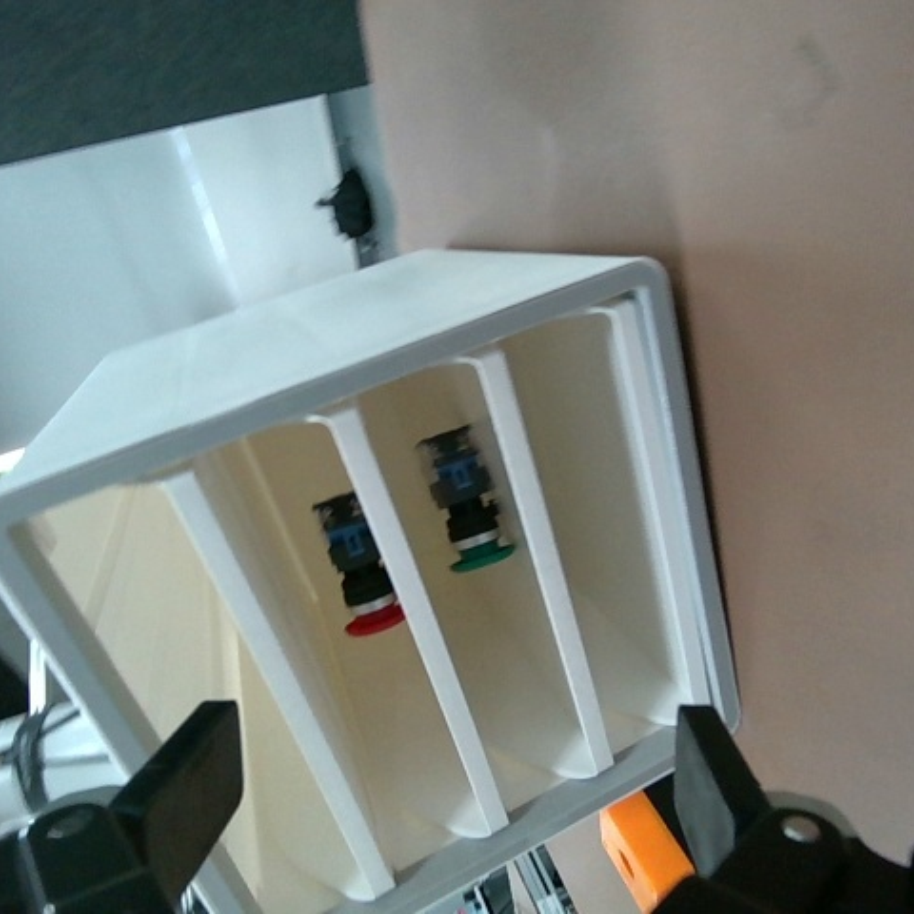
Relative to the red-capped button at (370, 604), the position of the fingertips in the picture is lower.
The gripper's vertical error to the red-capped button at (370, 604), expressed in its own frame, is 0.035 m down.
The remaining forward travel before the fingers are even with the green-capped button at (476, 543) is 0.253 m.
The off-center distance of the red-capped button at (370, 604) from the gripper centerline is 0.063 m left.
